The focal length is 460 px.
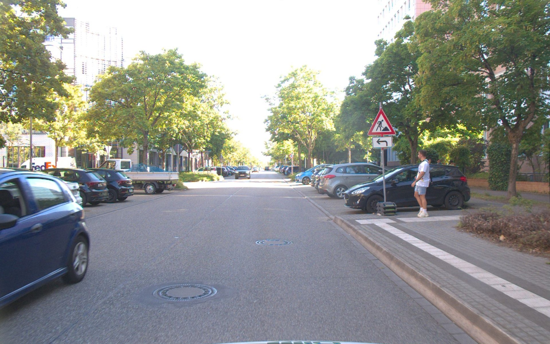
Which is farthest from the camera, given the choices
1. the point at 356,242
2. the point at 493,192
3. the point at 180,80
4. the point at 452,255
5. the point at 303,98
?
the point at 303,98

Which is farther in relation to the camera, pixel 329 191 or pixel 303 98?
pixel 303 98

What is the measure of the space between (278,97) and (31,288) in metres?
46.4

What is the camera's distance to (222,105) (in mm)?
54807

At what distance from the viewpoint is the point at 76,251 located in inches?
235

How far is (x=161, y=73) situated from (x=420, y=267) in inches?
1096

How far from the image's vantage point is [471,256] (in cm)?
698

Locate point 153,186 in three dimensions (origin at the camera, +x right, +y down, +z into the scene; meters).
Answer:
(-7.19, 0.94, 26.48)

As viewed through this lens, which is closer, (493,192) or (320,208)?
(320,208)

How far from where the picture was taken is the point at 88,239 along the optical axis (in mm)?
6437

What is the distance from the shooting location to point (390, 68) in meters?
25.6

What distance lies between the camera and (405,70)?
2655 cm

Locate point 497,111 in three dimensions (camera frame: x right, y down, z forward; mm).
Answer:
(7672, -1935, 16280)

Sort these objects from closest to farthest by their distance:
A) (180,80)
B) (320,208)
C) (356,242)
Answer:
(356,242) → (320,208) → (180,80)

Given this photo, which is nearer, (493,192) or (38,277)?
(38,277)

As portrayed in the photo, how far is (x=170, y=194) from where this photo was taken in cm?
2597

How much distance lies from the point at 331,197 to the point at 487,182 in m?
10.6

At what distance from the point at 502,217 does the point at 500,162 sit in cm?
1706

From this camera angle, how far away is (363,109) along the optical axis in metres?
28.5

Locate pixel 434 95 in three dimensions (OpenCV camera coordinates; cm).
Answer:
(648, -296, 1938)

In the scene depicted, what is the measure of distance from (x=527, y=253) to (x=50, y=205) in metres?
7.06

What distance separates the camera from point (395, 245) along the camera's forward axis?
318 inches

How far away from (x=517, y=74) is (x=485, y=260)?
1277 cm
